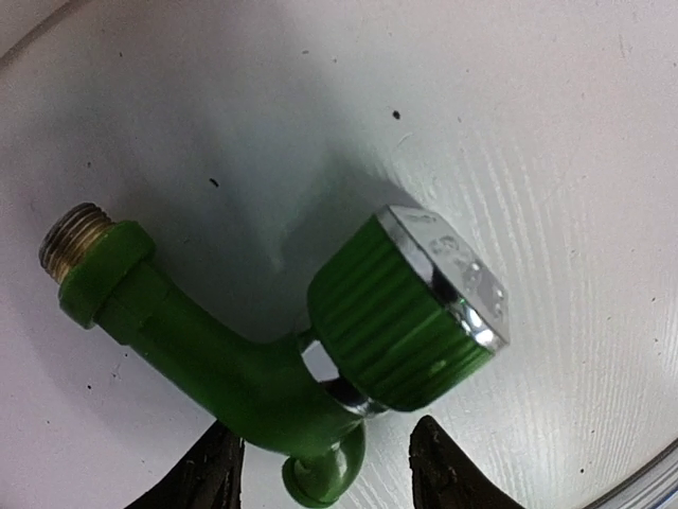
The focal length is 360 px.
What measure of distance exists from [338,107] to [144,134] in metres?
0.048

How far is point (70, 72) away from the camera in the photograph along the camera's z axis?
0.071 metres

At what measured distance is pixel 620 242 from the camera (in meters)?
0.096

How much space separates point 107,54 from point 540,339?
15.3 centimetres

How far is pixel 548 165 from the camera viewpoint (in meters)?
0.087

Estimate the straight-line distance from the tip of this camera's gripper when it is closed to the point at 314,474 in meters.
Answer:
0.014

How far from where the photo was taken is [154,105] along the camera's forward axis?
76mm

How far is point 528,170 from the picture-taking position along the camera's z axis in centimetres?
8.7

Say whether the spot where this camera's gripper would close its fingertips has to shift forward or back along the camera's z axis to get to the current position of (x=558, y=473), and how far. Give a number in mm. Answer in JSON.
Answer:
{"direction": "forward", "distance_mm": 35}

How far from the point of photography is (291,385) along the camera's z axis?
2.95 inches

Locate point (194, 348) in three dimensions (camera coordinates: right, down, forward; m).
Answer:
(-0.031, 0.022, 0.075)

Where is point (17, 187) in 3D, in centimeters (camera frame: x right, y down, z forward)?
(-9.2, -1.8, 7.8)

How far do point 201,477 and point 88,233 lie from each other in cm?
5.9

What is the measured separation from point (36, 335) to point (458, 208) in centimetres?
13.7

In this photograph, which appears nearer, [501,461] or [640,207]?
[640,207]

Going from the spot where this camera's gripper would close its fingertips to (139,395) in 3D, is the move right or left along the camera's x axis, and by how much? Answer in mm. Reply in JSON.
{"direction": "left", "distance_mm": 62}

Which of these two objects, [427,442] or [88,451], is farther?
[88,451]

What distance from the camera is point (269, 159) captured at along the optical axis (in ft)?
0.269

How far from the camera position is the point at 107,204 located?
82 mm

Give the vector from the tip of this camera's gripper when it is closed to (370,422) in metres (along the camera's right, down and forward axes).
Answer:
(0.013, 0.004, 0.013)

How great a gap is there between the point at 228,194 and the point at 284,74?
0.103 ft

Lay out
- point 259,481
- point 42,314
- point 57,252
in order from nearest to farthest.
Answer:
point 57,252 → point 42,314 → point 259,481

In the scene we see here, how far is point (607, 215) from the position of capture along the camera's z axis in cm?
9.2

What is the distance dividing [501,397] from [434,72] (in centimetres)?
10.4

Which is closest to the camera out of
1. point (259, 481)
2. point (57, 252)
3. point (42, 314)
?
point (57, 252)

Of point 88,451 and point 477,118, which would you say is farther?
point 88,451

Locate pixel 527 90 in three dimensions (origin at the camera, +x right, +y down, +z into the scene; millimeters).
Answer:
(53, -42, 81)
